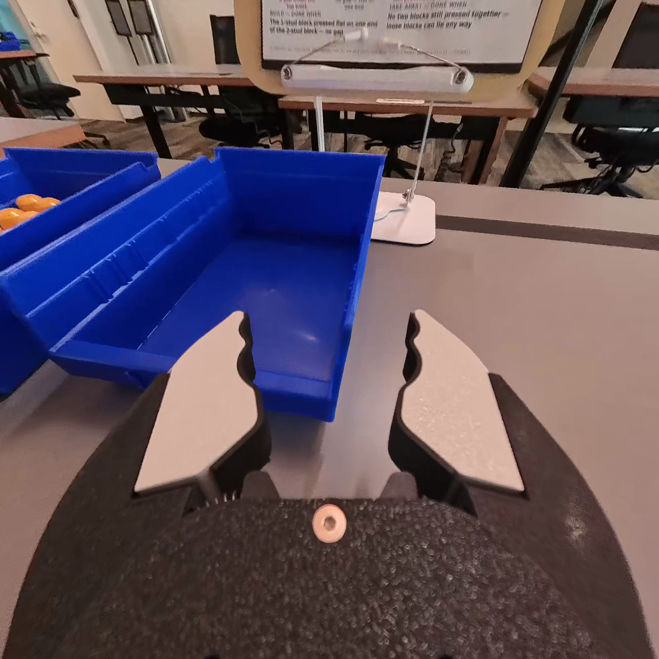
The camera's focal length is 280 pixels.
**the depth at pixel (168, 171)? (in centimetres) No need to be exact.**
Roughly 59cm from the viewpoint.

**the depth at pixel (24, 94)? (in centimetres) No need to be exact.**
Roughly 248cm from the viewpoint.

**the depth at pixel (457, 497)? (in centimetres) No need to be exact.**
Roughly 6cm from the viewpoint.

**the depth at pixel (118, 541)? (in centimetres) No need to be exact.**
Roughly 5cm from the viewpoint.

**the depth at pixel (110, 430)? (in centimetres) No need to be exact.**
Roughly 20cm from the viewpoint.

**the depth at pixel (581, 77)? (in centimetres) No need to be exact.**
Roughly 124cm from the viewpoint.

